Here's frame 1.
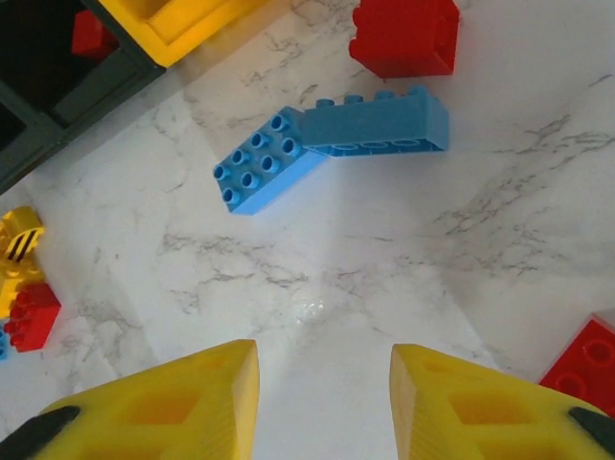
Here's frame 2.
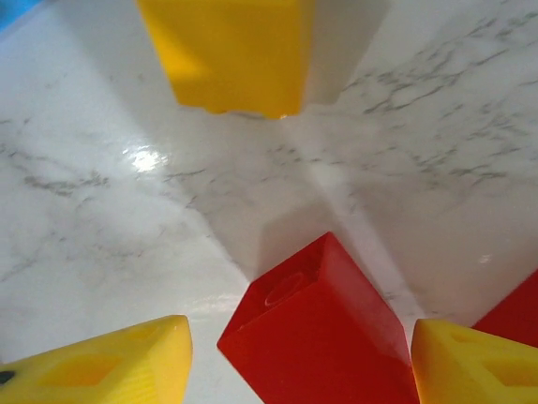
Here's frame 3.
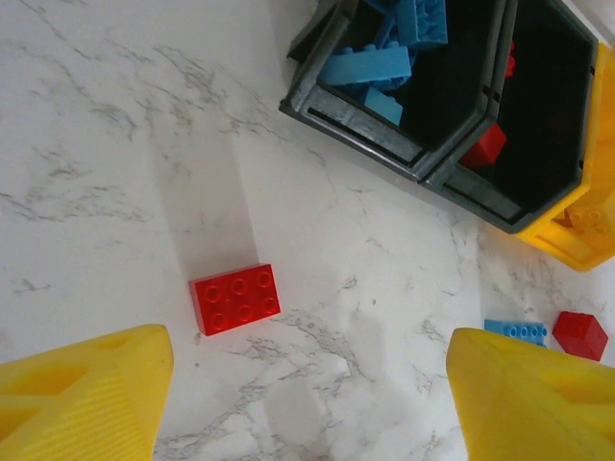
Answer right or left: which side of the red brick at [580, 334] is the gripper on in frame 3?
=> left
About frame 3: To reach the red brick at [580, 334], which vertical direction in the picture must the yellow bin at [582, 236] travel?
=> down
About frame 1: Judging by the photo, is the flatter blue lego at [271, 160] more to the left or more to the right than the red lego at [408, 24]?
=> left
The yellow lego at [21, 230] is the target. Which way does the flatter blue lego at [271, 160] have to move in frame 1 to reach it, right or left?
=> left
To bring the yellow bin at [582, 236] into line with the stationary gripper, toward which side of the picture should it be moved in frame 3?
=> left
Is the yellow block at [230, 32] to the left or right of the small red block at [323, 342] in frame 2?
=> left
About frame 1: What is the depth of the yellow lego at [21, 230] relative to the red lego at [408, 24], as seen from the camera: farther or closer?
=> farther
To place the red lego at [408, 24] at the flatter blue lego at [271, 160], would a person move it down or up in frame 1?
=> down
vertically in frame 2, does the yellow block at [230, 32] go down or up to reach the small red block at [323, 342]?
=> down
